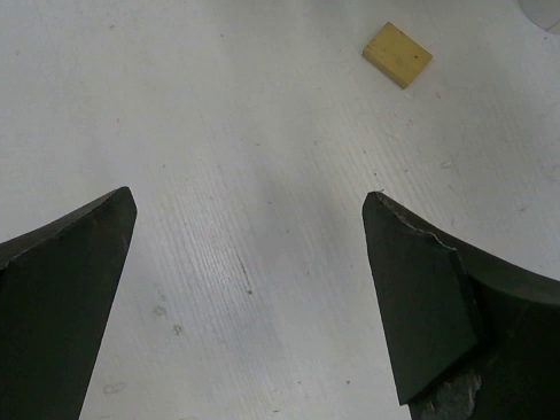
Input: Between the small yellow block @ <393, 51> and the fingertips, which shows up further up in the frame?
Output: the small yellow block @ <393, 51>
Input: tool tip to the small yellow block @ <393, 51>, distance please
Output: roughly 14.6 centimetres
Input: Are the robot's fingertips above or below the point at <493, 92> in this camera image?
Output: below
